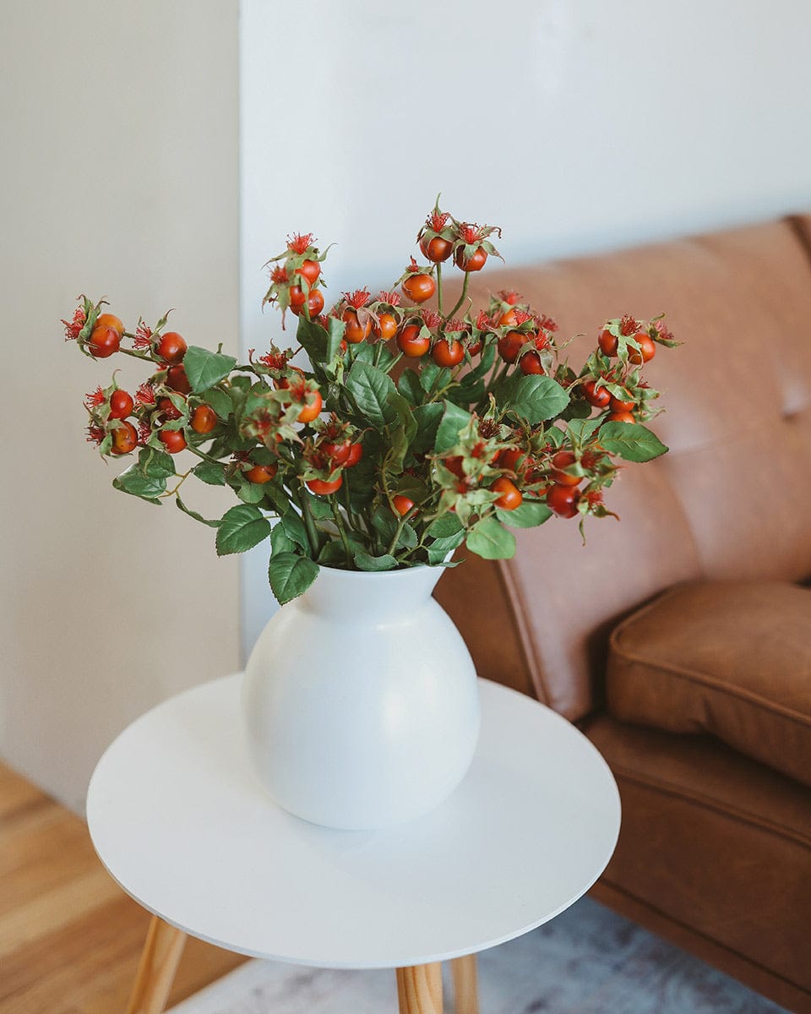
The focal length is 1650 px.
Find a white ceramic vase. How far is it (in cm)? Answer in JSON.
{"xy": [361, 700], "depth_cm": 130.7}
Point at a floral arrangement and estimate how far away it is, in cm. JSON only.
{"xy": [377, 415], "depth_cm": 125.4}
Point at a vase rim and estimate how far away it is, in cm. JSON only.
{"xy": [382, 572], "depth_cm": 128.6}
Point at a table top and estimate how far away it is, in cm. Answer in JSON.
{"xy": [351, 877], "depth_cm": 132.4}
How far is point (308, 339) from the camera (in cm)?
125.4
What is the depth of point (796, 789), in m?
1.583
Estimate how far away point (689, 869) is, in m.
1.625
